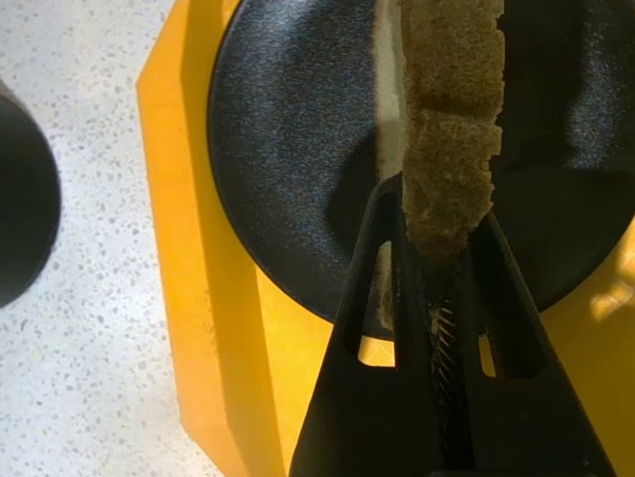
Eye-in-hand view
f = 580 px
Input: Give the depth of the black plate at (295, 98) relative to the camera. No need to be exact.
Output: I'd say 28 cm.
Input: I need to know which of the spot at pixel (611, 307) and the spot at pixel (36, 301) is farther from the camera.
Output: The spot at pixel (36, 301), I'd say.
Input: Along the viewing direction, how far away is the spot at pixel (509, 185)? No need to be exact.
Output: Roughly 25 cm.
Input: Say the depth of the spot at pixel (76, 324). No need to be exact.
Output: Close to 34 cm.
